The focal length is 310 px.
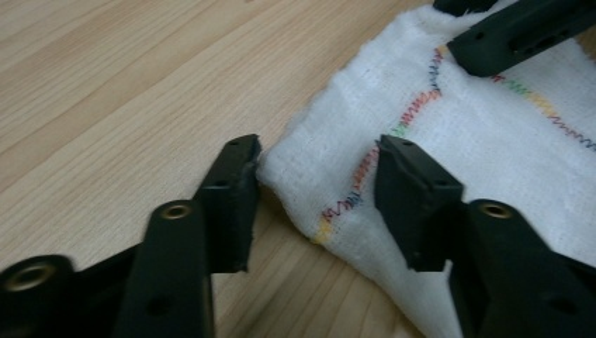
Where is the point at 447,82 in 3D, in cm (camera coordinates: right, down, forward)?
(5.5, -3.2, 11.3)

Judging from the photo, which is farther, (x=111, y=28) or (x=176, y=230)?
(x=111, y=28)

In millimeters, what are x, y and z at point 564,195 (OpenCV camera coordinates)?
(87, 8, 99)

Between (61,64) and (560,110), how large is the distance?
0.20 meters

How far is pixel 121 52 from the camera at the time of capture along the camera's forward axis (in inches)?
5.10

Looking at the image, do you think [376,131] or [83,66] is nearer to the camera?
[376,131]

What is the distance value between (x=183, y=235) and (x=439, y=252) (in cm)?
5.8

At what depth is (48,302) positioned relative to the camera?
50mm

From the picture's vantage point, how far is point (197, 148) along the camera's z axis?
114mm

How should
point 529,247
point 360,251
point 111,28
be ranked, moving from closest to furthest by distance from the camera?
point 529,247
point 360,251
point 111,28

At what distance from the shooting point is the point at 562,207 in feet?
0.32

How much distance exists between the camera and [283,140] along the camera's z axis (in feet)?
0.32

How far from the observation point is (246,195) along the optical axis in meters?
0.08

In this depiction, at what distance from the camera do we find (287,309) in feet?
0.31

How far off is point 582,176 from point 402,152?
7.1 centimetres

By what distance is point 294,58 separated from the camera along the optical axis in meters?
0.13

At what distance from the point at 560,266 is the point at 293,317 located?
69mm
